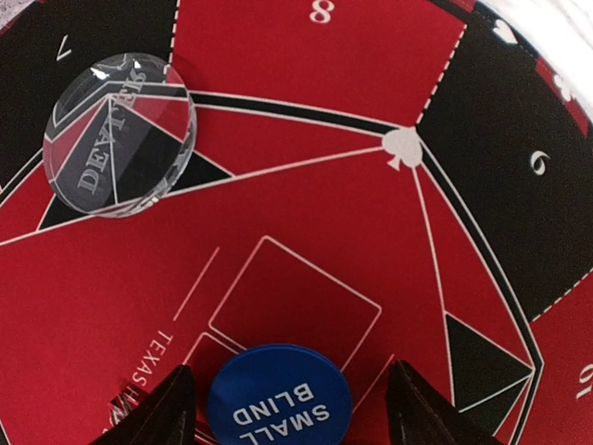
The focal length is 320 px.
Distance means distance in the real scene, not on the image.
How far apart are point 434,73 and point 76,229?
0.149 meters

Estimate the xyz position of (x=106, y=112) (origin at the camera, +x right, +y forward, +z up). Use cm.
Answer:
(-6.6, 9.8, 3.9)

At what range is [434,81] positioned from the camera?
0.109m

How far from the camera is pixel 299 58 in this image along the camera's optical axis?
4.24 inches

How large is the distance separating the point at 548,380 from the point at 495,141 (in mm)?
108

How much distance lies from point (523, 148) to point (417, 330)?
0.087 m

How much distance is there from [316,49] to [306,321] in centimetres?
9.7

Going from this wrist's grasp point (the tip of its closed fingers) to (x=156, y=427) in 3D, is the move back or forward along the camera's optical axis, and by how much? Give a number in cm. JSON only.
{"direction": "back", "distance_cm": 3.2}

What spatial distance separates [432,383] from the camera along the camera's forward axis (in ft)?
0.318

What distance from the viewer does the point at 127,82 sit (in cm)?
9.9

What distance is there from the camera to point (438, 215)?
0.103 meters

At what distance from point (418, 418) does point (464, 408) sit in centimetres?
4.7

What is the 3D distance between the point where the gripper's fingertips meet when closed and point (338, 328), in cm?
2.3

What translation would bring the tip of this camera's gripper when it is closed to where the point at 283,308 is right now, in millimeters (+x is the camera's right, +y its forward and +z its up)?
(-3, 5, 24)

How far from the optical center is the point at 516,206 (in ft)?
0.343

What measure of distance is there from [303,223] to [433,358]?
66mm

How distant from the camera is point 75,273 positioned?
9.8cm

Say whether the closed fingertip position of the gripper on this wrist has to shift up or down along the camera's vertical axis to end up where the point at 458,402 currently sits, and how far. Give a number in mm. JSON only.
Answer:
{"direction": "down", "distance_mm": 17}

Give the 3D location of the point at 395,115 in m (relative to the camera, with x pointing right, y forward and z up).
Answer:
(0.038, 0.106, 0.038)

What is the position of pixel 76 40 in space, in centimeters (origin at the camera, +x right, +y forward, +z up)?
(-9.7, 10.7, 8.2)

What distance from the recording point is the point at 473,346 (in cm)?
9.8

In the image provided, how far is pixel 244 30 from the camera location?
109mm
